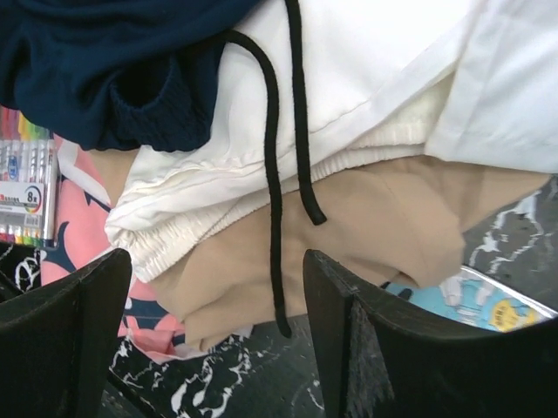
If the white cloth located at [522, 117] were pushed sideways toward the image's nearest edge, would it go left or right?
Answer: Right
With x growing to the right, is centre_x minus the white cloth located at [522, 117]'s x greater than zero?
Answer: No
